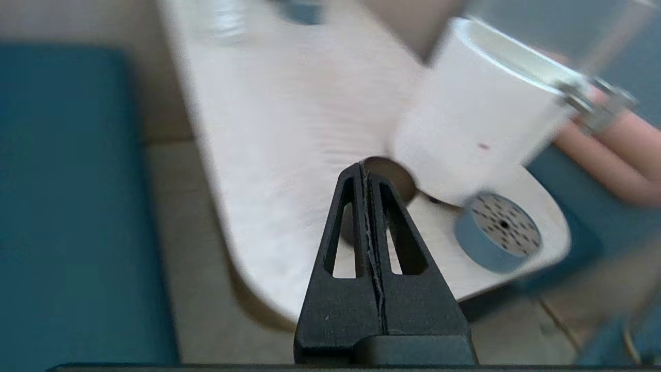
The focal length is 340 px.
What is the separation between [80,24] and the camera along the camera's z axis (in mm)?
1071

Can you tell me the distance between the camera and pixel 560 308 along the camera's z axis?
1.445 metres

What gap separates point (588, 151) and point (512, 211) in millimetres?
847

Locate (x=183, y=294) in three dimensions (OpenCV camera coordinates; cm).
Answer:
(-46.9, 32.4, 105.4)

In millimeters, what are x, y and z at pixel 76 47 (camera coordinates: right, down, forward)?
(-807, -453, 1050)

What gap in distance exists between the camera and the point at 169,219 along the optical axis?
1211mm

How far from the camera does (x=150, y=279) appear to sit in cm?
63.9

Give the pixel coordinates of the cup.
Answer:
[397,179]

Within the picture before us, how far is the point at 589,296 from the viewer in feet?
4.371

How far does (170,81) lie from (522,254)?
1356 mm

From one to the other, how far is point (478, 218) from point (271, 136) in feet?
1.180

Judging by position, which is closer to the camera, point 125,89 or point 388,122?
point 388,122

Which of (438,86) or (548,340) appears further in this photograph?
(548,340)

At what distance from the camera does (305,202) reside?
1.635ft

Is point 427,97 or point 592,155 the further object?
point 592,155

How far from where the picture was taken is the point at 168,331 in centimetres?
59.9

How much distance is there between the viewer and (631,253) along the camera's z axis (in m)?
1.174

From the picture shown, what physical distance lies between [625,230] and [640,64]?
0.539 meters
